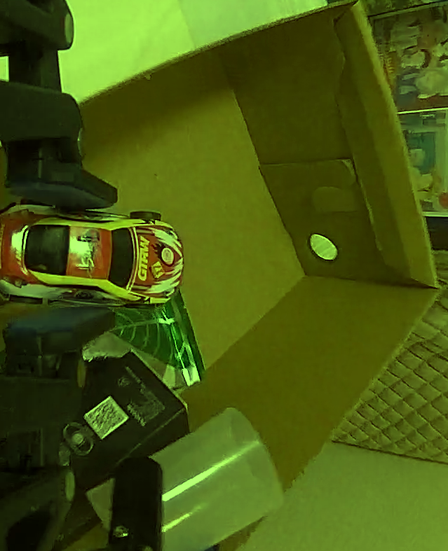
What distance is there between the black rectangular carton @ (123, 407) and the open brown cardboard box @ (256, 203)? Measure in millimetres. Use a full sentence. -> A straight line from the black rectangular carton @ (123, 407) to the open brown cardboard box @ (256, 203) would be 213 mm long.
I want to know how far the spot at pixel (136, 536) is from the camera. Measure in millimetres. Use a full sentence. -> The distance between the camera and the spot at pixel (136, 536) comes out to 152 mm.
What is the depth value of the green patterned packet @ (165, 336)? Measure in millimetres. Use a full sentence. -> The range from the camera to the green patterned packet @ (165, 336) is 320 mm.
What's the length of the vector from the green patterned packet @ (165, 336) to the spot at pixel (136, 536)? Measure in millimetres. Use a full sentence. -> The direct distance between the green patterned packet @ (165, 336) and the spot at pixel (136, 536) works out to 175 mm.
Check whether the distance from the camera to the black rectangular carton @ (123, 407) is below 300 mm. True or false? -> true
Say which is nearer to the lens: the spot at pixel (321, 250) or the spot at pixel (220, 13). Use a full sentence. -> Between the spot at pixel (321, 250) and the spot at pixel (220, 13), the one more in the foreground is the spot at pixel (220, 13).
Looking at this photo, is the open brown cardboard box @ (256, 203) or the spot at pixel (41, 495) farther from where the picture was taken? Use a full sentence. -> Of the two, the open brown cardboard box @ (256, 203) and the spot at pixel (41, 495), the farther is the open brown cardboard box @ (256, 203).
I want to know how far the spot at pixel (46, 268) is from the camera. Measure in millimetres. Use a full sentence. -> Along the camera's viewing axis, the spot at pixel (46, 268) is 137 mm out.
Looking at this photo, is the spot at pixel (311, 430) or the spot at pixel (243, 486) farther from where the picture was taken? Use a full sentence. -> Between the spot at pixel (311, 430) and the spot at pixel (243, 486), the one lying at greater depth is the spot at pixel (311, 430).
